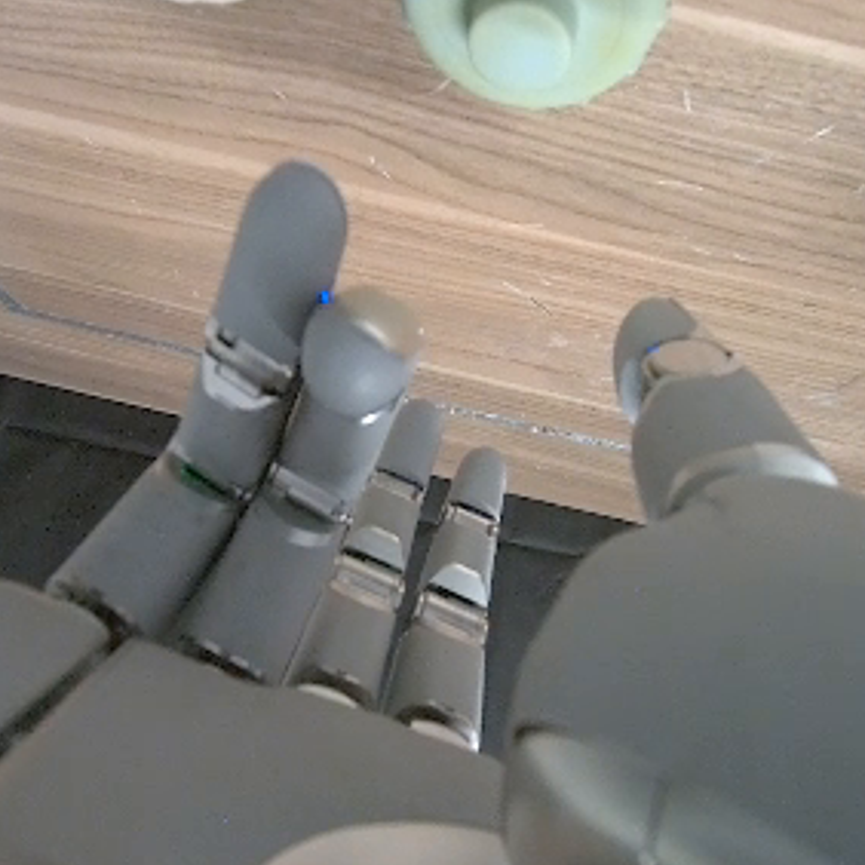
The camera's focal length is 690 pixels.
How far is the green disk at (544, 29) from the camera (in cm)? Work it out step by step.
Real size ≈ 5.8 cm
Endpoints: (412, 29), (661, 29)
Size in the image = 661 - 412 = 249 px
Distance = focal length * real size / size in the image = 690 * 5.8 / 249 = 16.1 cm
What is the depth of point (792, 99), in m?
0.189
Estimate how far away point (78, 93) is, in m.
0.259
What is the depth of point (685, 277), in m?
0.283
